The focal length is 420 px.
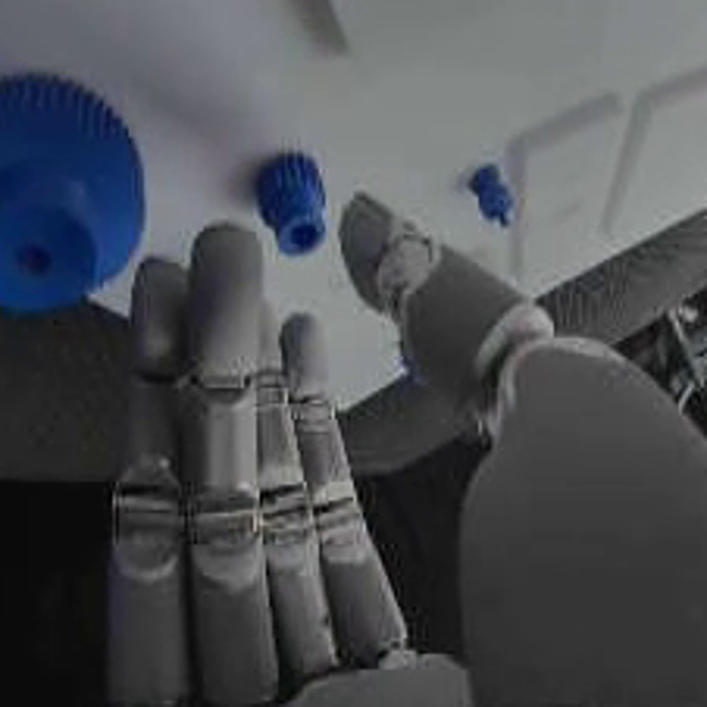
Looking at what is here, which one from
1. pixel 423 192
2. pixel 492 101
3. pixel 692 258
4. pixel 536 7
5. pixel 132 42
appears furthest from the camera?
pixel 692 258

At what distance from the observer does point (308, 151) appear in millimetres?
132

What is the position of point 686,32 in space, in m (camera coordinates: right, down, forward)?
(0.126, -0.109, 0.117)

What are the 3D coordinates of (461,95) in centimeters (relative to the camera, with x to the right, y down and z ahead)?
(3.4, -7.1, 13.1)

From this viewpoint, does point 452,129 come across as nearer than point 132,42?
No

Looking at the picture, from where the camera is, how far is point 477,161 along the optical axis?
0.528 feet

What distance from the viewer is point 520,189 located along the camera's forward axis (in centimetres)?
17.4

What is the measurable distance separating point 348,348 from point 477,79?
0.160 meters

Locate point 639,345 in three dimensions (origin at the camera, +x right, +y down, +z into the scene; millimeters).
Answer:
(963, -44, 1216)

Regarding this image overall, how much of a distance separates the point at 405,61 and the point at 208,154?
0.196 feet

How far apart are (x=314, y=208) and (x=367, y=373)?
0.187 metres

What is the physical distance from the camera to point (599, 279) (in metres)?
0.329

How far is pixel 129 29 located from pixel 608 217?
0.250 m

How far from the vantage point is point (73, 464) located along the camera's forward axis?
239 mm

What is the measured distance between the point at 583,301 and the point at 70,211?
0.394 meters

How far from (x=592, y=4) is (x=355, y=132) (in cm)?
8.6

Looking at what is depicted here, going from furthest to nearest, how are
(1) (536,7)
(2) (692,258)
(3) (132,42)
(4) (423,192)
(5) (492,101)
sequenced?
1. (2) (692,258)
2. (4) (423,192)
3. (5) (492,101)
4. (1) (536,7)
5. (3) (132,42)

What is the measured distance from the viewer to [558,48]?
12.1 cm

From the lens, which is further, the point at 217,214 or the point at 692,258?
the point at 692,258

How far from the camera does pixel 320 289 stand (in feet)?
0.651

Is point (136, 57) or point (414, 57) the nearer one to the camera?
point (136, 57)

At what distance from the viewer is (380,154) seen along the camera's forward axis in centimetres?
14.3

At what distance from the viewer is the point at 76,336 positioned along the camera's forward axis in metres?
0.159
